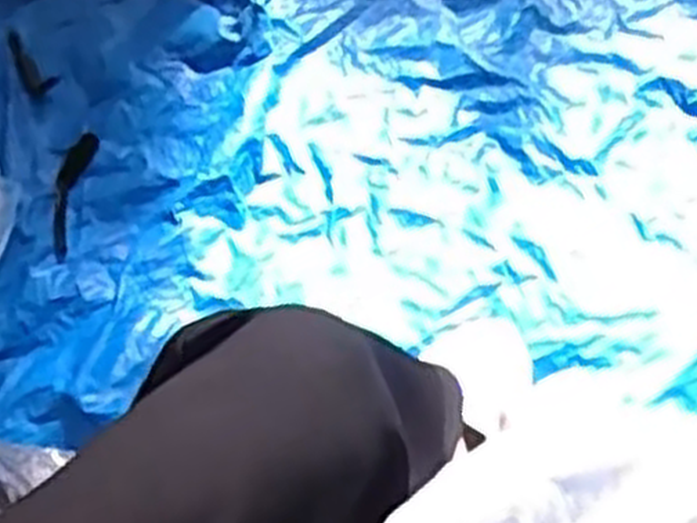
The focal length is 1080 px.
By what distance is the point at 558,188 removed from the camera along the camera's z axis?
103.8 centimetres

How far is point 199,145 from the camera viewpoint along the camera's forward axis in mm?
1036

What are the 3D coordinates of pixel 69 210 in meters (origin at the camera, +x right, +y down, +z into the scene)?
(-0.260, -0.047, 0.997)

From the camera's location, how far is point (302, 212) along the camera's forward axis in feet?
3.331

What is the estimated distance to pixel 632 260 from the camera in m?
0.969

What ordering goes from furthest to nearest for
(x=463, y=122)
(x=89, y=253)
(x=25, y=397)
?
(x=463, y=122), (x=89, y=253), (x=25, y=397)

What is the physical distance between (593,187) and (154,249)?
1.355ft

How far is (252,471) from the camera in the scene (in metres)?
0.401

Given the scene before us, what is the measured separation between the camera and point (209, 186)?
1.002 meters

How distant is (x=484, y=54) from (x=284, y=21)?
0.209 m

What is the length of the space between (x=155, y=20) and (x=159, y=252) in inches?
12.19

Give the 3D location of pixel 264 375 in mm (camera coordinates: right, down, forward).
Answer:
(-33, 45, 423)

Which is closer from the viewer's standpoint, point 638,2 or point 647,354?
point 647,354

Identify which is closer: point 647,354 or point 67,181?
point 647,354

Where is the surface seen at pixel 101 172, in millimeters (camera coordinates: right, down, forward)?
(-236, -85, 1023)

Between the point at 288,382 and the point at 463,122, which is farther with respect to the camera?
the point at 463,122

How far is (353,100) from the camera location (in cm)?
109.6

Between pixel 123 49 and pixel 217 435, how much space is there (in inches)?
31.39

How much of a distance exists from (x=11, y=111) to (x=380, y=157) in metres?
0.376

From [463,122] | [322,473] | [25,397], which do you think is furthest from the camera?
[463,122]

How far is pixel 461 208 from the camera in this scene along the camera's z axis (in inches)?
39.86

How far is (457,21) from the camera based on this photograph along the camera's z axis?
1.161 meters

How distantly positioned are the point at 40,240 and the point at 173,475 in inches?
23.91
